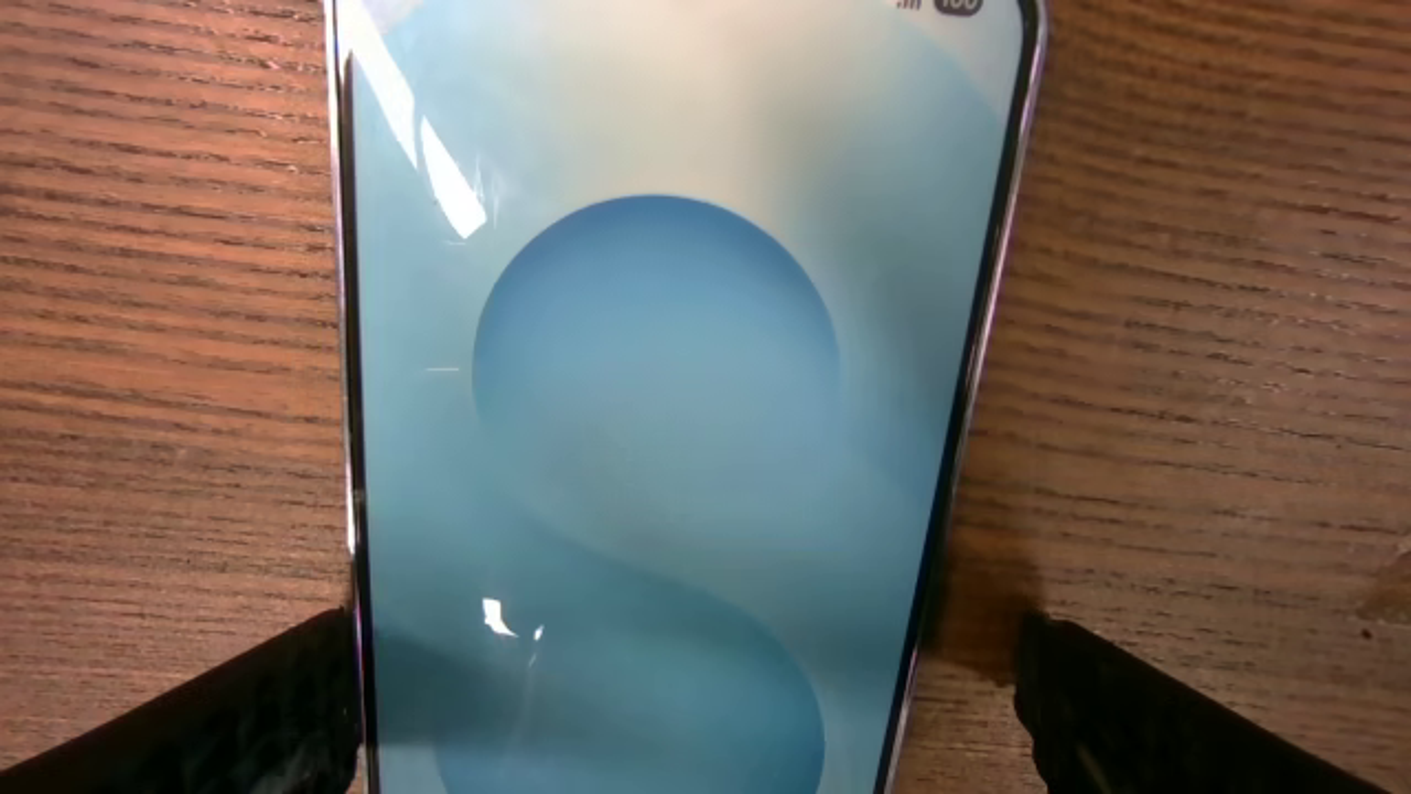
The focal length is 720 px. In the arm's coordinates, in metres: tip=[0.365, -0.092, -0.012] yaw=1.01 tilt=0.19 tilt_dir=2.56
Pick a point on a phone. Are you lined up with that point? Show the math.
Phone: pixel (673, 190)
Going straight down, the gripper lands at: (699, 652)
Gap right in the image ≈ -0.004 m
Gap up in the image ≈ 0.059 m
Image right, in the arm's axes = (cos(yaw), sin(yaw)) = (cos(1.01), sin(1.01)) = (0.532, 0.847)
Image up, in the arm's axes = (-sin(yaw), cos(yaw)) = (-0.847, 0.532)
Move = gap right × image right + gap up × image up = -0.004 × (0.532, 0.847) + 0.059 × (-0.847, 0.532) = (-0.052, 0.028) m
Target = tip + move = (0.365, -0.092) + (-0.052, 0.028) = (0.313, -0.064) m
Length of the move = √((-0.052)² + 0.028²) = 0.059 m
Lined up (within 0.02 m)? 0.059 ≥ 0.02, so no
